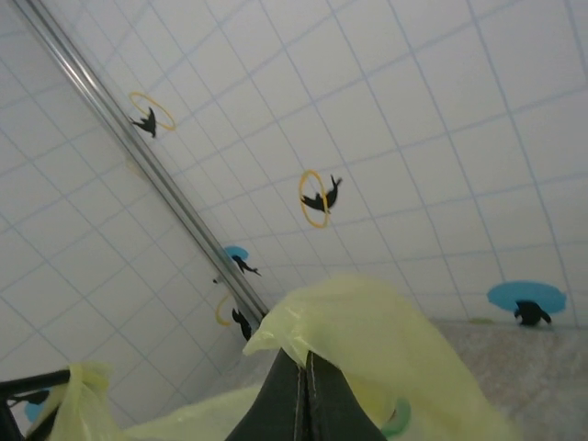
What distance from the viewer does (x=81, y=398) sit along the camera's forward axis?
0.897 ft

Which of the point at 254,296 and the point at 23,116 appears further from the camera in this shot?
the point at 254,296

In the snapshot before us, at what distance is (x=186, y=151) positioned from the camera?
2.172ft

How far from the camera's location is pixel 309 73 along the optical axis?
1.436 feet

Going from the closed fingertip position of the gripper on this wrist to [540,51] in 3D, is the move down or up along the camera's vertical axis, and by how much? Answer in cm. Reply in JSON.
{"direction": "up", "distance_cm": 18.1}

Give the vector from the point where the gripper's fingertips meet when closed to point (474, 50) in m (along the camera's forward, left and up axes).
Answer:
(0.238, -0.164, 0.195)

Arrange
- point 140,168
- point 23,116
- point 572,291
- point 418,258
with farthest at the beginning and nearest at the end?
point 140,168, point 23,116, point 418,258, point 572,291

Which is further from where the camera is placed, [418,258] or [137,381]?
[137,381]

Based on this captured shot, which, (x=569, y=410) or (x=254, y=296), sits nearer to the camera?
(x=569, y=410)

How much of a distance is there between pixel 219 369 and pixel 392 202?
1.812 ft

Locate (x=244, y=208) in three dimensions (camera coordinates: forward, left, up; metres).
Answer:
(0.673, 0.098, 0.024)

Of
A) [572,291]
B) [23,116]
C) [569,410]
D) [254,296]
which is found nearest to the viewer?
[569,410]

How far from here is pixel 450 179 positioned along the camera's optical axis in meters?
0.422

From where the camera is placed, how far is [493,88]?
34.3 centimetres

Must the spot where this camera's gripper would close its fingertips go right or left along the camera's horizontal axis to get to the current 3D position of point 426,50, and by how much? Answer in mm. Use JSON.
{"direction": "right", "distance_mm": 126}

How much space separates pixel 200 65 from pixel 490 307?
0.540 m

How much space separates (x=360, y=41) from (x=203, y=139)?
0.331m

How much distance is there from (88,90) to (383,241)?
59.3 centimetres

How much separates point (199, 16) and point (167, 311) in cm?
54.1

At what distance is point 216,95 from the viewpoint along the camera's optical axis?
54.0 cm

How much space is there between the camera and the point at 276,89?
1.566 feet

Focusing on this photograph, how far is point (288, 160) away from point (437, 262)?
260mm

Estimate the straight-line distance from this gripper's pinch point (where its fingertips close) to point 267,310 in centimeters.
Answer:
79.3

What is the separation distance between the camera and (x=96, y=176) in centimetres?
67.3

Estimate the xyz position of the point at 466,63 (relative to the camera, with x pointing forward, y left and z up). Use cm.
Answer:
(34.3, -16.3, 15.1)

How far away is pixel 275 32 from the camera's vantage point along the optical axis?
0.429 m

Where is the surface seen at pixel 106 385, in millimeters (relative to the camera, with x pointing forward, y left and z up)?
(293, 158, -135)
